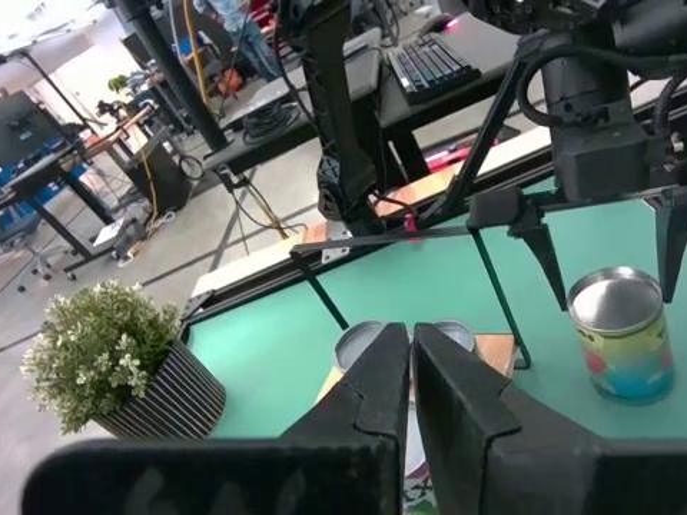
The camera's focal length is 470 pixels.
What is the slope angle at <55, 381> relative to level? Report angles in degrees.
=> 64°
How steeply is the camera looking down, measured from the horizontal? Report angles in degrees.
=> 32°
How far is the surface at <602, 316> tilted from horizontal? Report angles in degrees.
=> 2°
